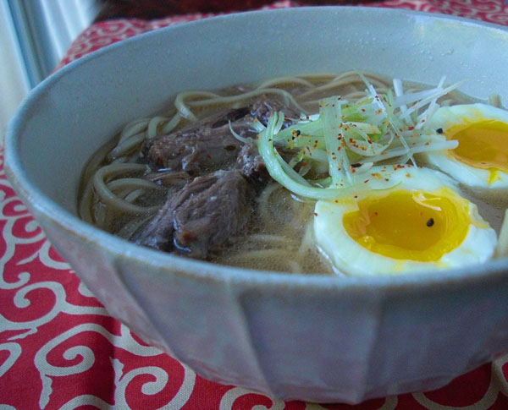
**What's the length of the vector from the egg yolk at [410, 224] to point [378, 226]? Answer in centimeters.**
1.0cm

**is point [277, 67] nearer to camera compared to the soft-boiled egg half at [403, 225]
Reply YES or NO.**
NO

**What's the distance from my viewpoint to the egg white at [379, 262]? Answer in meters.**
0.219m

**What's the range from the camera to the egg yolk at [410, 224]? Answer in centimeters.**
23.5cm

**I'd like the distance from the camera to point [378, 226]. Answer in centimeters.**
23.5cm

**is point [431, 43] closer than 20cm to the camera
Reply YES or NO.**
NO

